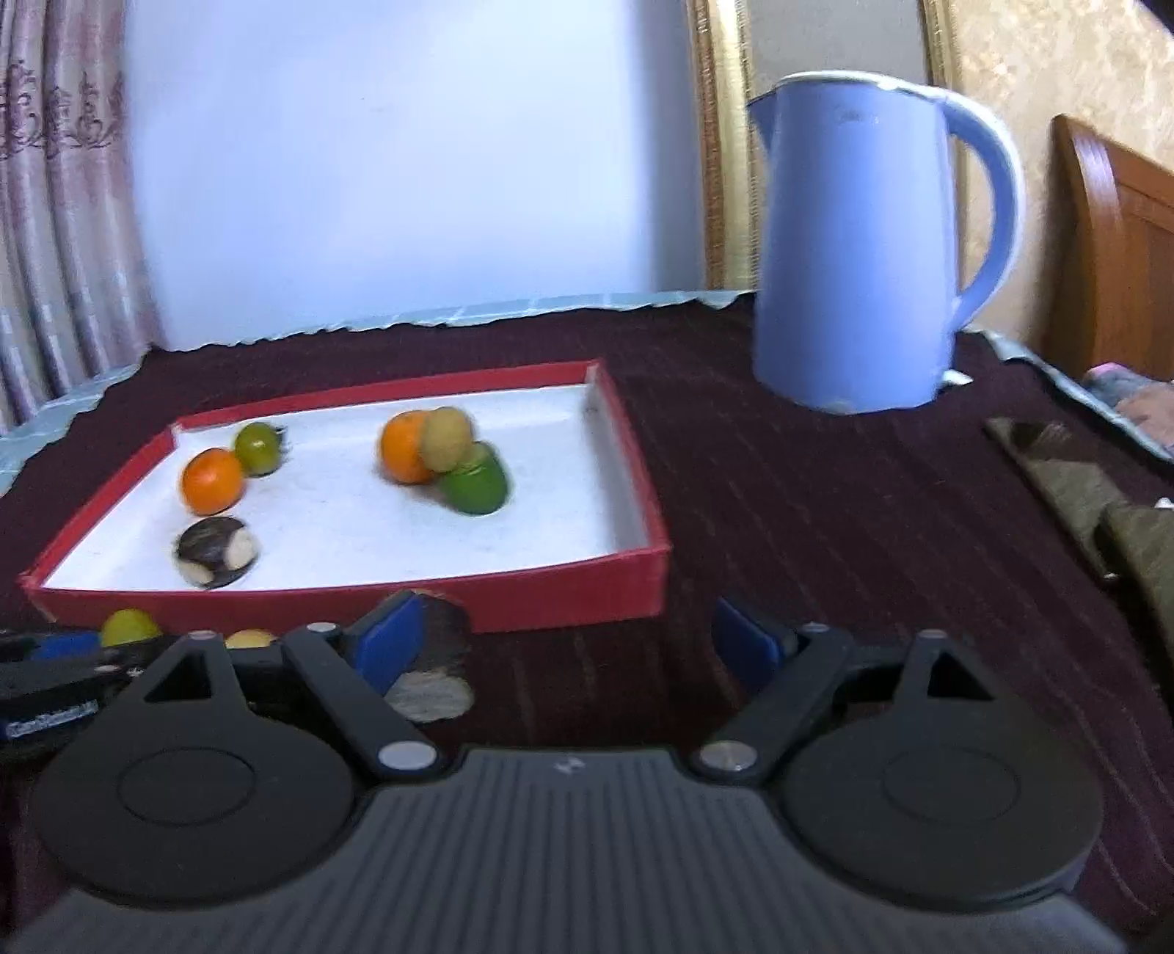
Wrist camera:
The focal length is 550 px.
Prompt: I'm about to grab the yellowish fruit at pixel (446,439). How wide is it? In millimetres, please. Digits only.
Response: 23

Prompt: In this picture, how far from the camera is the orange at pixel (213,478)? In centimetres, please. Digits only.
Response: 27.2

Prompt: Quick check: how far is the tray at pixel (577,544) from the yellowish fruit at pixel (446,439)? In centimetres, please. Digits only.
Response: 7.4

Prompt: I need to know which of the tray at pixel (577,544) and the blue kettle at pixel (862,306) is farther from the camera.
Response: blue kettle

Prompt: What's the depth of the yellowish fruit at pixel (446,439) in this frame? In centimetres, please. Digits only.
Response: 23.9

